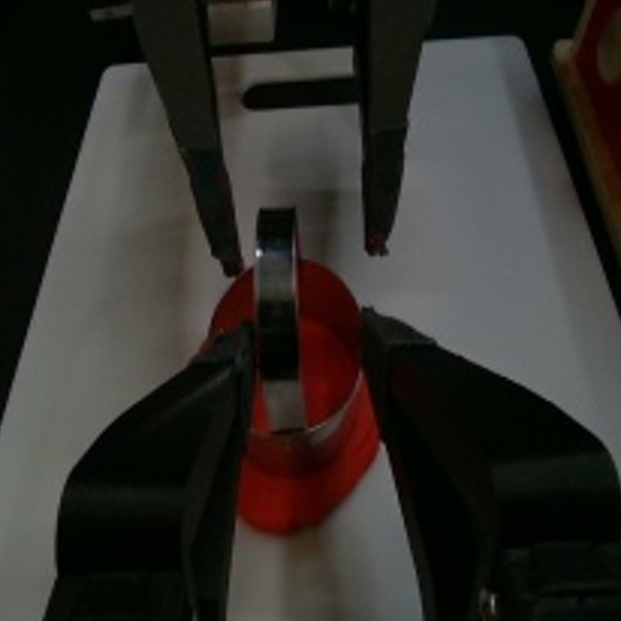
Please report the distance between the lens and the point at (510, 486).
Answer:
7.4 cm.
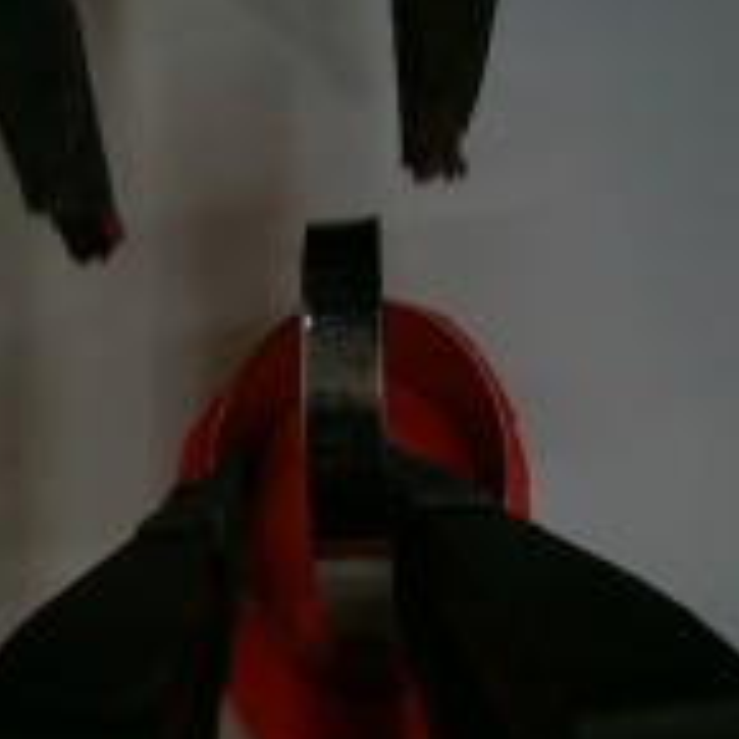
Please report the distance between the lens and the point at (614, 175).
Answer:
21.8 cm.
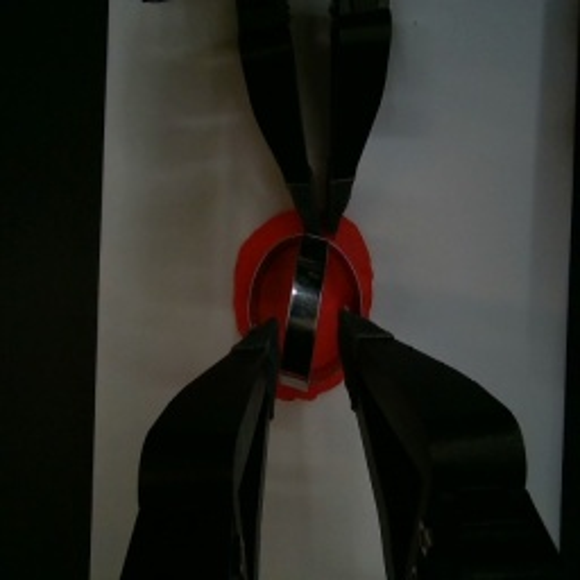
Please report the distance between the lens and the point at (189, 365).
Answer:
21.8 cm.
